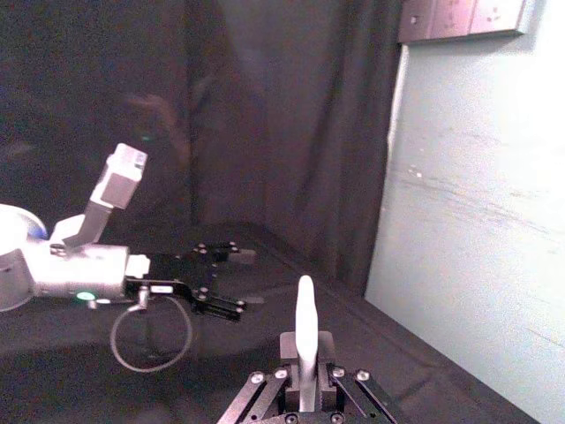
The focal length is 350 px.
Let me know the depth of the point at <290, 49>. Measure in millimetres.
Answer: Roughly 809 millimetres.
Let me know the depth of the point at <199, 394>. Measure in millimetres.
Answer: Roughly 386 millimetres.
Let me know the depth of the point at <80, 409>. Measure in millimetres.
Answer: Roughly 355 millimetres.
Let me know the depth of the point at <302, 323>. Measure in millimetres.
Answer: Roughly 146 millimetres.
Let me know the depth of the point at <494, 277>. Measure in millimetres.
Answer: Roughly 717 millimetres.
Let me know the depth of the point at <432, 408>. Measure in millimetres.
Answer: Roughly 399 millimetres.
